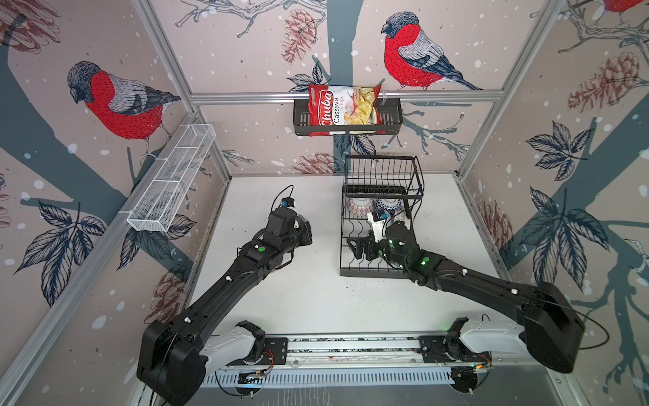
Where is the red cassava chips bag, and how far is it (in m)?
(328, 105), 0.883 m
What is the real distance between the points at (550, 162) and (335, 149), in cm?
78.4
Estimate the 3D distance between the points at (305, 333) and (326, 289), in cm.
15.3
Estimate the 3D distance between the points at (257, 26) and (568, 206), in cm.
109.1
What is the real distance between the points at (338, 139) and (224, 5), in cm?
61.6
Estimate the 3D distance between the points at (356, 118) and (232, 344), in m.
0.774
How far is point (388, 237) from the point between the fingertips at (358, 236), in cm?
20.6
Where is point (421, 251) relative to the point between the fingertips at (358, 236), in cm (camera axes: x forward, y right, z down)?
-16.5, 15.1, 1.2
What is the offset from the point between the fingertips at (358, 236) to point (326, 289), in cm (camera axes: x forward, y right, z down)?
5.3, -10.8, 19.5
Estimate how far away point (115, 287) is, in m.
0.645
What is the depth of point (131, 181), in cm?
70.6
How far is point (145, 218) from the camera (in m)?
0.688
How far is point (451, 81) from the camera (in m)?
0.929
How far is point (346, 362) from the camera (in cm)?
73.5
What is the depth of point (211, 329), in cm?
44.2
